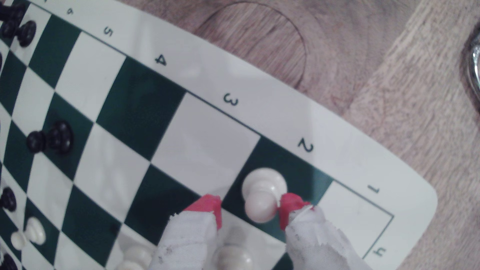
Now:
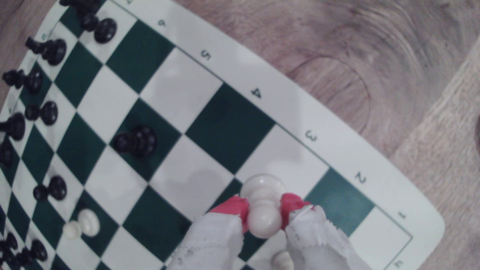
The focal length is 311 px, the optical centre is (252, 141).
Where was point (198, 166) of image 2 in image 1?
[112, 156]
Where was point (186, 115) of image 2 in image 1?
[95, 101]
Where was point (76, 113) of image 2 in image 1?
[12, 121]
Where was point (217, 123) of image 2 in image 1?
[124, 104]
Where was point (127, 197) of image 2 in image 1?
[59, 200]
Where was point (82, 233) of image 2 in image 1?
[32, 242]
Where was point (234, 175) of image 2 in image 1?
[149, 161]
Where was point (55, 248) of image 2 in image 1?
[20, 260]
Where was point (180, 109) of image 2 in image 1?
[89, 95]
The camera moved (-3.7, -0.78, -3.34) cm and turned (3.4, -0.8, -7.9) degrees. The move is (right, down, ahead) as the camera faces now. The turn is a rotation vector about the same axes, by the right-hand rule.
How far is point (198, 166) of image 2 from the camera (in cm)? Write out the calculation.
Same point in image 1: (112, 156)
Lens distortion: too large to triangulate
Estimated depth ≈ 17.1 cm
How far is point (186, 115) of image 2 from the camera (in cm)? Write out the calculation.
Same point in image 1: (95, 101)
Lens distortion: too large to triangulate
Estimated depth ≈ 17.1 cm
